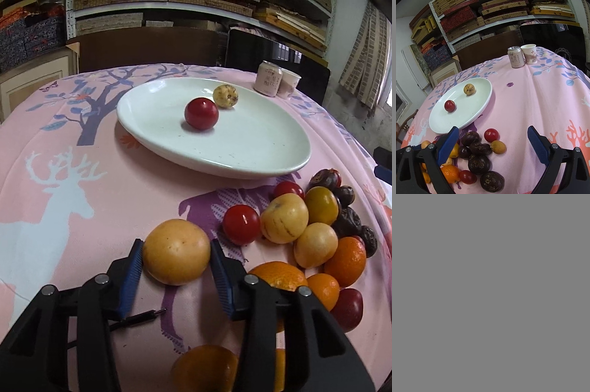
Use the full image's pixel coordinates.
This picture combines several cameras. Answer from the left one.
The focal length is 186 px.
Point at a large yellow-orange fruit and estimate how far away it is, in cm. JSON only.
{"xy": [176, 252], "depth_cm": 10.1}
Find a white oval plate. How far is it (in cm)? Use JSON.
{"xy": [254, 151], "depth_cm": 20.4}
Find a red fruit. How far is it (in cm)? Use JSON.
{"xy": [201, 113], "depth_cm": 19.6}
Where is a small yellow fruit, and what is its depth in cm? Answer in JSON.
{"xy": [226, 96], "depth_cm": 24.7}
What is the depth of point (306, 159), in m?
0.158
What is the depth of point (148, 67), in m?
0.426
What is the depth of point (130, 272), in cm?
8.5
